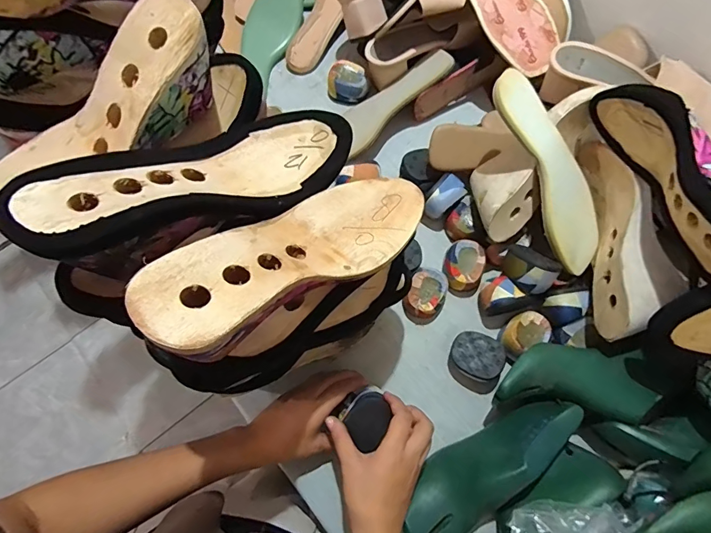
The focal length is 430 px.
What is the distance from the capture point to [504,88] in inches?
17.71

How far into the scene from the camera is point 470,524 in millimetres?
448

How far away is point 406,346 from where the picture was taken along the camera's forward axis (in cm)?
53.8

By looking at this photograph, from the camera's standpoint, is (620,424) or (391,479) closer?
(391,479)

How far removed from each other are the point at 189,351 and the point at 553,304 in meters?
0.440

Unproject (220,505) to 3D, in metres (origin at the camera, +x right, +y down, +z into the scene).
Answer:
(-0.113, 0.199, 0.355)

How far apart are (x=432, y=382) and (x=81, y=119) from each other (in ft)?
1.477

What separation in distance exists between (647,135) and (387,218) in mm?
305

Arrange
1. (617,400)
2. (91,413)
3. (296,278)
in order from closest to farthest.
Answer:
1. (296,278)
2. (617,400)
3. (91,413)

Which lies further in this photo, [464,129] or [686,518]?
[464,129]

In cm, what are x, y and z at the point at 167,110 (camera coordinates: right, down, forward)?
(-15.2, -12.6, 34.5)

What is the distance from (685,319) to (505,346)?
0.590 feet

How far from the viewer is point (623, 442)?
47.5 centimetres

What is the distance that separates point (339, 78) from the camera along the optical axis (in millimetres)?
622

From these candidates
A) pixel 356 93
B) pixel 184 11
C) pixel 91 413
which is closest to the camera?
pixel 184 11

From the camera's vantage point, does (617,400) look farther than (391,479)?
Yes

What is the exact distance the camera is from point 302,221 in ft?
1.105

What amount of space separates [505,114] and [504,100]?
1.4 cm

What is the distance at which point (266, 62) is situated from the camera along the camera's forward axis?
2.182ft

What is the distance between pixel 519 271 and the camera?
1.639 feet

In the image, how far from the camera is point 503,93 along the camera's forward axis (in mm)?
450

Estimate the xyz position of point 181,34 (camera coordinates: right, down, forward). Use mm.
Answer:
(-129, -172, 315)

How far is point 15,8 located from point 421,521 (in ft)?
1.852
